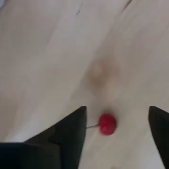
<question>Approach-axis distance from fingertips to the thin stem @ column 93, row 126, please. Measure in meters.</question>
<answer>about 0.080 meters</answer>
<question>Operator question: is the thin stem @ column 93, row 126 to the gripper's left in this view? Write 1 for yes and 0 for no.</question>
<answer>1</answer>
